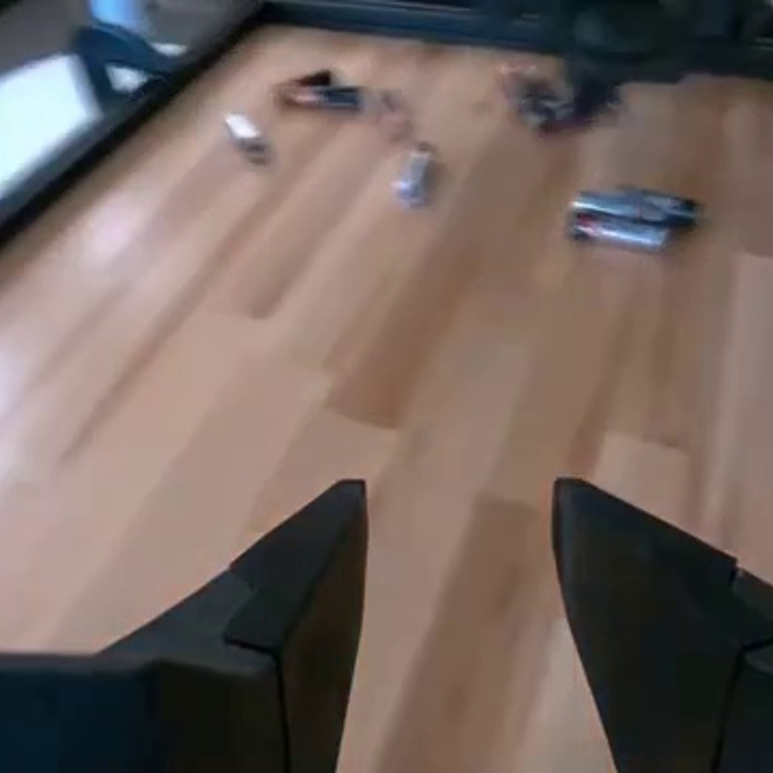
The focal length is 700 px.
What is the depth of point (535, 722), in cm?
23.3
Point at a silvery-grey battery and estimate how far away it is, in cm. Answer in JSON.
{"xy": [604, 228], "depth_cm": 38.5}
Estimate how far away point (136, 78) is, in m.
0.521
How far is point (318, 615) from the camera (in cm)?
7.0
